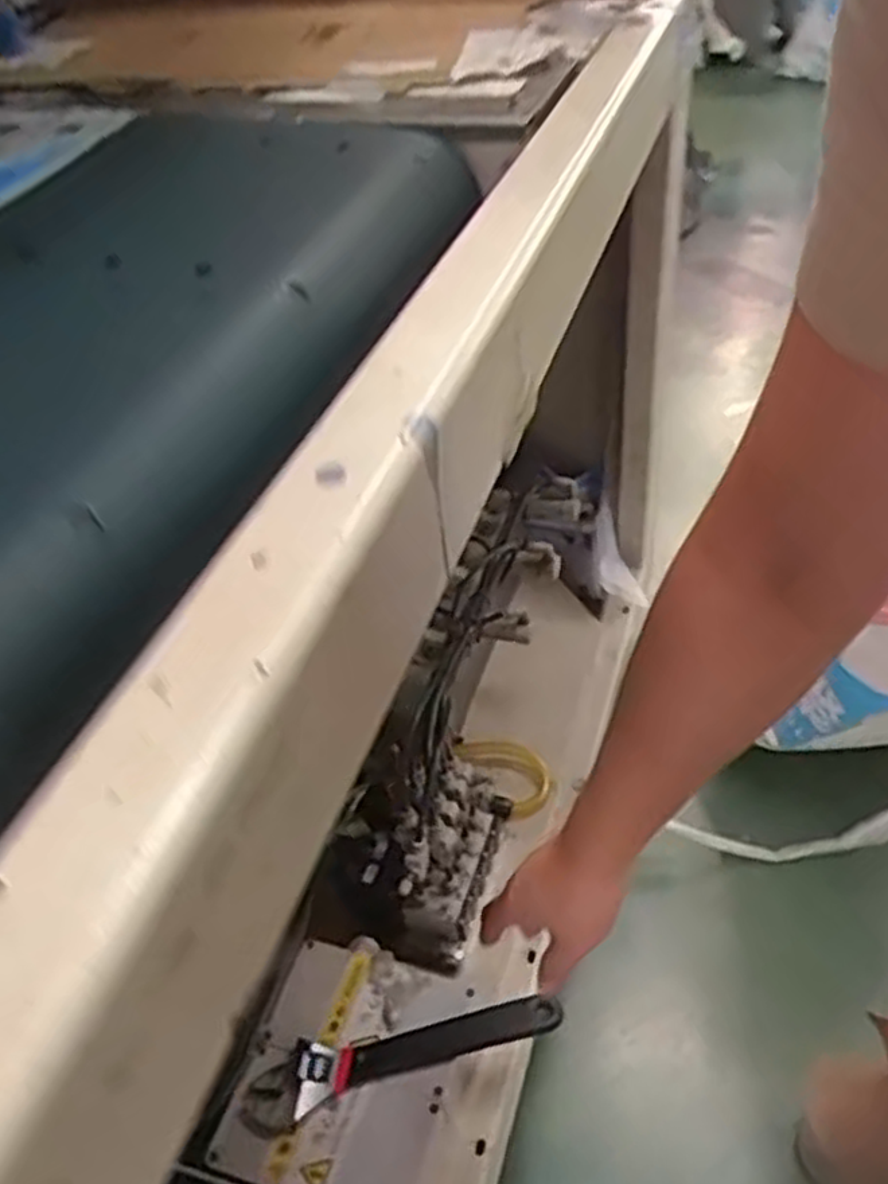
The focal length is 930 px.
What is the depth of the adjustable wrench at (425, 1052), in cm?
72.0
